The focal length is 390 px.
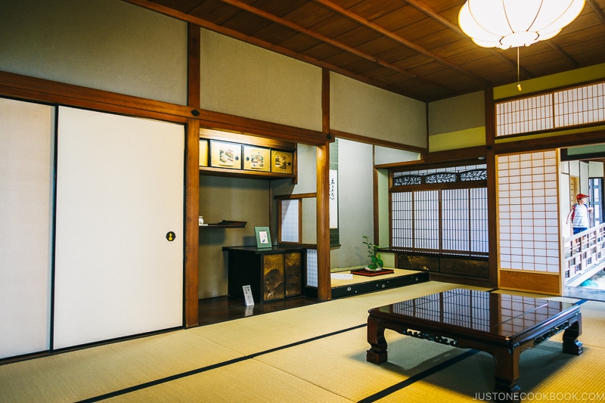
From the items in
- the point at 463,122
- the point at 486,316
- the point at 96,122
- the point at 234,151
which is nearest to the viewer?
the point at 486,316

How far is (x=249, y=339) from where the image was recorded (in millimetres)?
3225

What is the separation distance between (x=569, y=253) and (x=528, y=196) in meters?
2.63

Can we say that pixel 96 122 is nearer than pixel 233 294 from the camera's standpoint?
Yes

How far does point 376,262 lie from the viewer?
6418 mm

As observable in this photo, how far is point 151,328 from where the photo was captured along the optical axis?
134 inches

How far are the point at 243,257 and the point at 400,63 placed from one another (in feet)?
10.4

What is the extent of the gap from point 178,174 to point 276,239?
243 cm

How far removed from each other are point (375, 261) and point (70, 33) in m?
5.05

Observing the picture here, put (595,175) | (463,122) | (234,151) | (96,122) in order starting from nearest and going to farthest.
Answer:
(96,122) < (234,151) < (463,122) < (595,175)

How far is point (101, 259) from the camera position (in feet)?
10.3

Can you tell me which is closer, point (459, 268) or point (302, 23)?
point (302, 23)

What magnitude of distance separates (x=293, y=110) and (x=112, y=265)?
8.32ft

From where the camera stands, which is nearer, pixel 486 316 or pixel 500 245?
pixel 486 316

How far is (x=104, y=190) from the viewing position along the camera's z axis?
318 centimetres

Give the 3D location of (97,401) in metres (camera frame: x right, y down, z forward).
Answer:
(-1.10, 1.08, 2.11)

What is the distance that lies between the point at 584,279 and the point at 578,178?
411 cm

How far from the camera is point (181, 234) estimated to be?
3611 mm

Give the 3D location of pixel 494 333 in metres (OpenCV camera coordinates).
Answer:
(1.05, 0.72, 2.16)

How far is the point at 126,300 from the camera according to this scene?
326cm

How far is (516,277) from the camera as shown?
5516 millimetres

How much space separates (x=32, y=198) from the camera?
2.87 meters

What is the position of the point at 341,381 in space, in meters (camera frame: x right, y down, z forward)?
(0.23, 1.08, 2.36)
